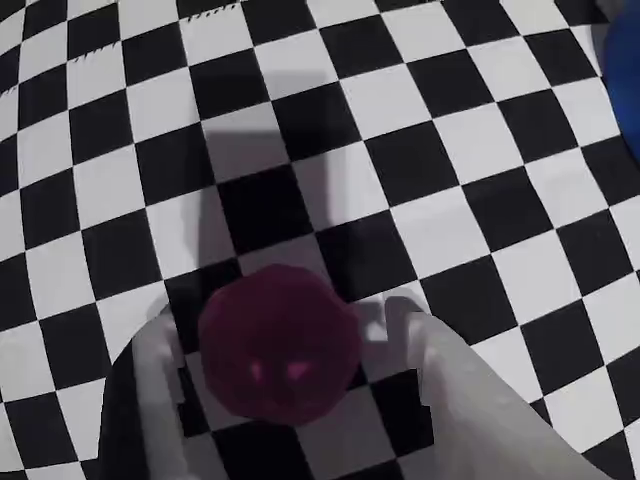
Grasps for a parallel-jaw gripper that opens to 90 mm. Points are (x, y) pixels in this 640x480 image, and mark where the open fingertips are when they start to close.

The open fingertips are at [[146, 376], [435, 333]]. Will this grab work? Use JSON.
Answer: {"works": true}

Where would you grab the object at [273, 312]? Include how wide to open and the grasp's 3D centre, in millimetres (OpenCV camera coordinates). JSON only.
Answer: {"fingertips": [[201, 435], [370, 266]], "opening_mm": 57, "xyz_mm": [-17, 27, 121]}

